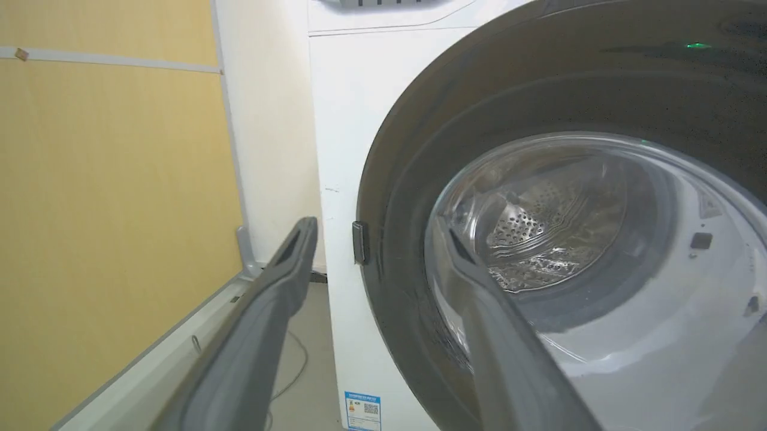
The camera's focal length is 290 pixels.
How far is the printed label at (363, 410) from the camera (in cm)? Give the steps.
Real size ≈ 6.9 cm
Opposite edges: (346, 411), (380, 410)
Apparent size = √((380 - 346)² + (411 - 410)²) = 34 px
Depth = focal length · real size / apparent size = 290 · 6.9 / 34 = 58.9 cm
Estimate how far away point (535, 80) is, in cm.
29.0
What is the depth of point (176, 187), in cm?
80.7
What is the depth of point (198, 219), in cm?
89.1
